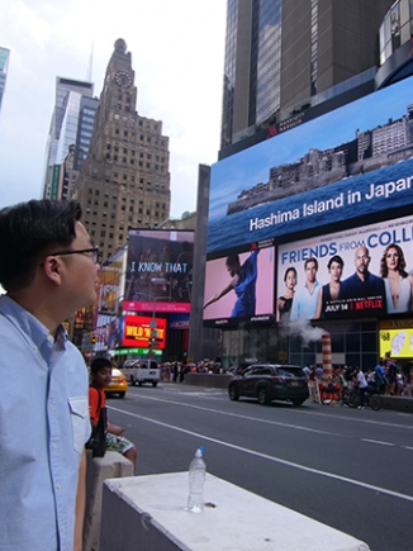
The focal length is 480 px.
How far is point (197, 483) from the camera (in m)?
2.678
